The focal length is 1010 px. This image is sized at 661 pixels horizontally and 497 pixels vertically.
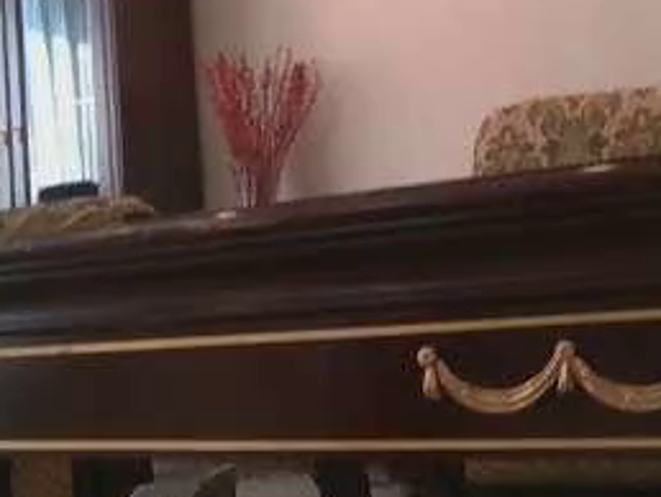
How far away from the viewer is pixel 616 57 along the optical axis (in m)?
2.844

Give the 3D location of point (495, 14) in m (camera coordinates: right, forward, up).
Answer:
(0.509, 3.045, 0.719)

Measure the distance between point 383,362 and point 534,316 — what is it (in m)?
0.133

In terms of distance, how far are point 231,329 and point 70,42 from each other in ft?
9.116

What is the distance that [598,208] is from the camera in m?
0.686

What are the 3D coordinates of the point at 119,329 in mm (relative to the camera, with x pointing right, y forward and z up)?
(-190, 937, -74)

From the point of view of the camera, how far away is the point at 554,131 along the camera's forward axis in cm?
263.3

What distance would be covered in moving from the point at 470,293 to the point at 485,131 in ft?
6.723

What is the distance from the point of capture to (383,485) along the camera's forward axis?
2299 millimetres

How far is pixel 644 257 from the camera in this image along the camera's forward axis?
68.5cm

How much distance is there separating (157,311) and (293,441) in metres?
0.176

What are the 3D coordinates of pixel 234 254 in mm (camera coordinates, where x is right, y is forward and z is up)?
(-78, 847, -6)

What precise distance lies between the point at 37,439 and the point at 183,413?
0.179m

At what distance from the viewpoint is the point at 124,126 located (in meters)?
3.299

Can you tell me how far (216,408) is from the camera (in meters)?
0.884

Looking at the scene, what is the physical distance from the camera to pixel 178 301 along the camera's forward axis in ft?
2.946

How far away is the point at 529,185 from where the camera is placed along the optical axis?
694 mm
